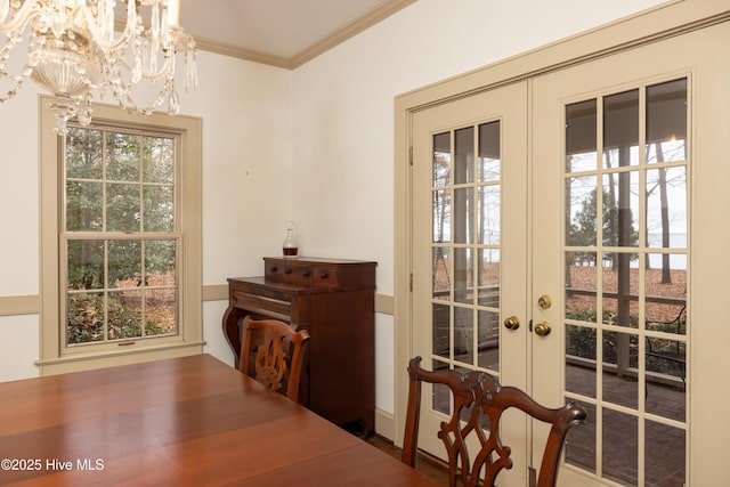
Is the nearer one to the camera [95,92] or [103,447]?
[103,447]

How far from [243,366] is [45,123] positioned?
7.29 ft

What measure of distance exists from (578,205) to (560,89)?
0.53 metres

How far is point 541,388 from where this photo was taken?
2.32 m

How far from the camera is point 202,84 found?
3.68 metres

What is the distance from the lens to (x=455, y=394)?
4.50 feet

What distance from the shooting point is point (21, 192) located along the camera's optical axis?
120 inches

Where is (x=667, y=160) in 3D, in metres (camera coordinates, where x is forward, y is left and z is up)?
(1.88, -1.16, 0.32)

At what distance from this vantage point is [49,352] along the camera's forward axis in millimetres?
3146

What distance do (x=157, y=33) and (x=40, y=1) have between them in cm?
33

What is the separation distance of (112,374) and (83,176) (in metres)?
1.91

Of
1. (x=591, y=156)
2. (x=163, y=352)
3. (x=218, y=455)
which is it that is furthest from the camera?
(x=163, y=352)

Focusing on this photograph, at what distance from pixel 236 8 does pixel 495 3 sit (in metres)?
1.65

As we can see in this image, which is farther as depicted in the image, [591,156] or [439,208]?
[439,208]

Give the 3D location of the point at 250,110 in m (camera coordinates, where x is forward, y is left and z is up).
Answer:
(3.91, 0.91, 1.06)

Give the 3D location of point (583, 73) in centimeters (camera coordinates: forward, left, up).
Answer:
(213, -95, 74)

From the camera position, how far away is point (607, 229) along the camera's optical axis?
208 cm

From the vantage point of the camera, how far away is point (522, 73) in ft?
7.66

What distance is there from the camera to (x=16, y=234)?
10.0 ft

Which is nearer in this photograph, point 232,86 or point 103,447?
point 103,447

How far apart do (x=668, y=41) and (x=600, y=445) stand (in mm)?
1641

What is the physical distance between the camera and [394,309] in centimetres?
309

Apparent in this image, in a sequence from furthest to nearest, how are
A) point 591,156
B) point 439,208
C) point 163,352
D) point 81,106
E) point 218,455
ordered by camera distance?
point 163,352, point 439,208, point 591,156, point 81,106, point 218,455
